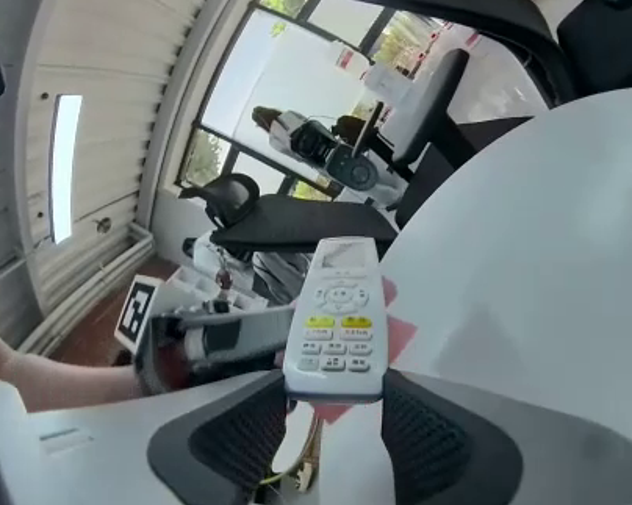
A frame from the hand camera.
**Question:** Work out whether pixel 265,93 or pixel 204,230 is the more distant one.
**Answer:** Pixel 204,230.

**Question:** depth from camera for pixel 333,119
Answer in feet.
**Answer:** 9.7 feet.

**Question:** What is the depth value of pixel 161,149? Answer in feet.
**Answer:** 9.6 feet.

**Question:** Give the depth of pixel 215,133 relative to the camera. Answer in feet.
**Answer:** 10.5 feet.

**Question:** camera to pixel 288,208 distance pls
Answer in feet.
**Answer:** 2.5 feet.

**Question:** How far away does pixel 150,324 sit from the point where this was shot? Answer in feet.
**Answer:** 0.5 feet.

